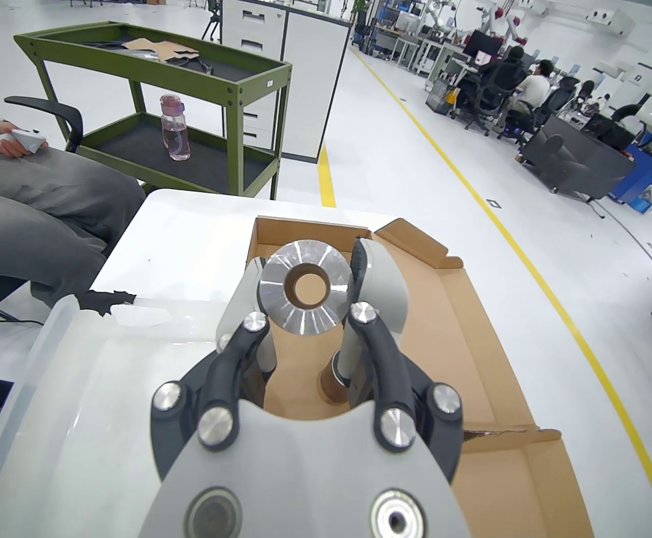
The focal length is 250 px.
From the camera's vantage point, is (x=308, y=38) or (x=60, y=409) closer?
(x=60, y=409)

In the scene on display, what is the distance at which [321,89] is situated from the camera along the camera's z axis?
156.6 centimetres

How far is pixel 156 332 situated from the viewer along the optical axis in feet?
1.068

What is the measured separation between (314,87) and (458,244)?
1.416m

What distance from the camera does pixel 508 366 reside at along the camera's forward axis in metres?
0.412

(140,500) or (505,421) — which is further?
(505,421)

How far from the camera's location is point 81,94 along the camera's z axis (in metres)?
1.942

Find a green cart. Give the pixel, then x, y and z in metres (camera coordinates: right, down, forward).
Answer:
(153, 102), at (-1.434, -1.362, 2.015)

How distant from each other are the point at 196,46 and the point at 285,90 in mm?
324

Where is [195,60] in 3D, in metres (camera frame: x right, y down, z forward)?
(-0.397, -0.638, 0.742)

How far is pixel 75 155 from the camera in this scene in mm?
585

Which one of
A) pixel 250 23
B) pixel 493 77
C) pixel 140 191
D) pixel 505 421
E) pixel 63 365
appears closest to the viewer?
pixel 63 365

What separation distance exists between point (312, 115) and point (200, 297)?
1.687 meters

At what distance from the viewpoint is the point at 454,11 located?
412.6 cm

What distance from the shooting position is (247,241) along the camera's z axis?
18.92 inches

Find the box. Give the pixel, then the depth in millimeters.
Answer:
[458, 331], 449 millimeters

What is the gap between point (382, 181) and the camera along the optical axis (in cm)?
193.4

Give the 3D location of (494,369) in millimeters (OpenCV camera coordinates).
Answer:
(311, 194, 410)

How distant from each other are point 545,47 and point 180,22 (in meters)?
6.890

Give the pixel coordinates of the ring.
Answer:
(285, 306)
